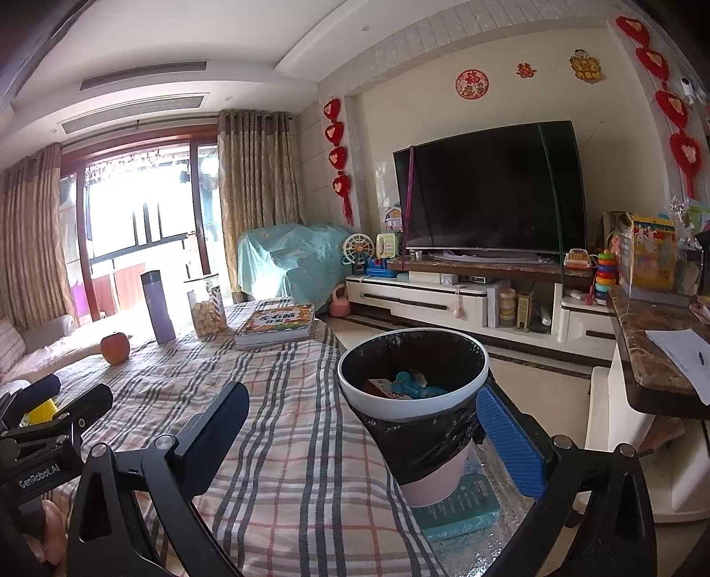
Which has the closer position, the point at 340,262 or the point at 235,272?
the point at 340,262

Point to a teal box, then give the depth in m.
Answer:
[462, 505], 0.327 m

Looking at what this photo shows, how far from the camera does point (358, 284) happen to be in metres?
2.051

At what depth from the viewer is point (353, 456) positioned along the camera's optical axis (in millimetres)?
227

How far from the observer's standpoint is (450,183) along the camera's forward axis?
1464 mm

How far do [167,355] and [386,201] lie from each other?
196.9cm

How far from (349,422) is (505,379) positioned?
1.033m

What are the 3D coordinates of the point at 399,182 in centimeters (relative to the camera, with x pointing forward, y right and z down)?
(171.5, 26.4, -82.8)

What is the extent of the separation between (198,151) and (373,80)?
1.973 meters

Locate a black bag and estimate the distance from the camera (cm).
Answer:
[412, 378], 42.3 cm

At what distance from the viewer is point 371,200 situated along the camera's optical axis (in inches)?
88.33

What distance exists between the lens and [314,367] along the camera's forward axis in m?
0.377

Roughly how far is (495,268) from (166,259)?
403.8 cm

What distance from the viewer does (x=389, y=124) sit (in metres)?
1.832

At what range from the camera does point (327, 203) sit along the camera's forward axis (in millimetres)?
2637

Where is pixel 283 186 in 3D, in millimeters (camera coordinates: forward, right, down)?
(2755, -854, -1310)

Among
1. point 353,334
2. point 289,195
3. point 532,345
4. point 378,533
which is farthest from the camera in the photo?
point 289,195

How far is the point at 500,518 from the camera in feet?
0.960
